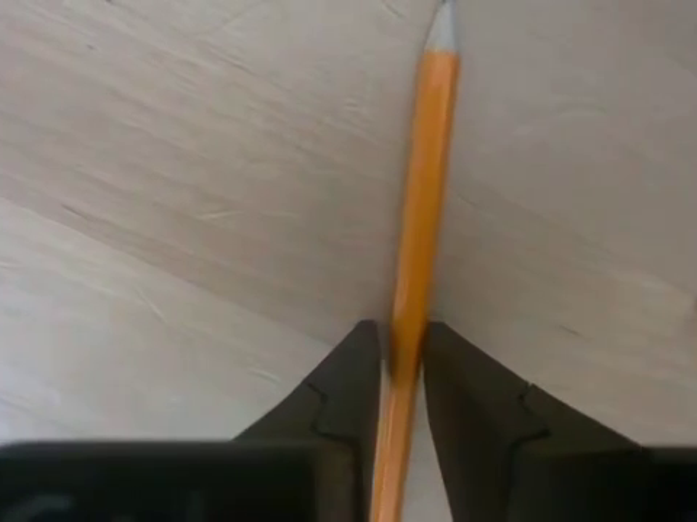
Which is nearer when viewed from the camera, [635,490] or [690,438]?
[635,490]

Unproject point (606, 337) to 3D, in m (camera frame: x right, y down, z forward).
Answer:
(0.054, 0.016, 0.097)

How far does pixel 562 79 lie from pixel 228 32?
0.201ft

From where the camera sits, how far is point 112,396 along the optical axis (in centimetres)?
10.2

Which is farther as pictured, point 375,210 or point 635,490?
point 375,210

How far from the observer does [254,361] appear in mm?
100

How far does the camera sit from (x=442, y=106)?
0.278 ft

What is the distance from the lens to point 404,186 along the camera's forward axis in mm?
90

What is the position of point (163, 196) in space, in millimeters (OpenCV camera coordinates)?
(-36, -12, 92)

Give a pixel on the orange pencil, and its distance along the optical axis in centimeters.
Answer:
(420, 189), 8.8 centimeters

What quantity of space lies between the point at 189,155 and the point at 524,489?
78 millimetres

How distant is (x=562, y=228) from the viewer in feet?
0.30

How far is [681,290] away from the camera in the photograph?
95 mm

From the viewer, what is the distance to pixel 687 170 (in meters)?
0.09

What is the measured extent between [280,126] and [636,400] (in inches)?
3.73

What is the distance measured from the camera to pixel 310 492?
0.04m

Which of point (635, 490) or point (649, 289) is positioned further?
point (649, 289)

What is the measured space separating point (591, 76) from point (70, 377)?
120mm
